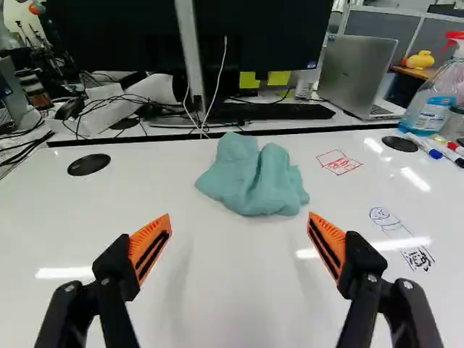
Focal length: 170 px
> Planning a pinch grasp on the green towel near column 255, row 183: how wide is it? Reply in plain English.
I'd estimate 20.5 cm.
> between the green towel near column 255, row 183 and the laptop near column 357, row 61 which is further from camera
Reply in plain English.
The more distant is the laptop.
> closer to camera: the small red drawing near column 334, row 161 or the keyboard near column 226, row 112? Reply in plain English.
Closer: the small red drawing
